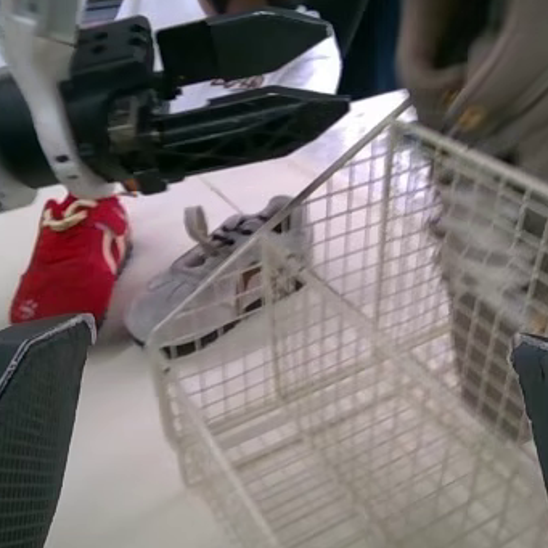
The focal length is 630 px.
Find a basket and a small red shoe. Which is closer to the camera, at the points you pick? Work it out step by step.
Basket: at (343, 404), depth ≈ 38.4 cm
Small red shoe: at (81, 248), depth ≈ 48.8 cm
Depths: 38.4 < 48.8
Answer: basket
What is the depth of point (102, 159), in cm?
24.7
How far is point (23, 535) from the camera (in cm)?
7.3
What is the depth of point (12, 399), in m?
0.071
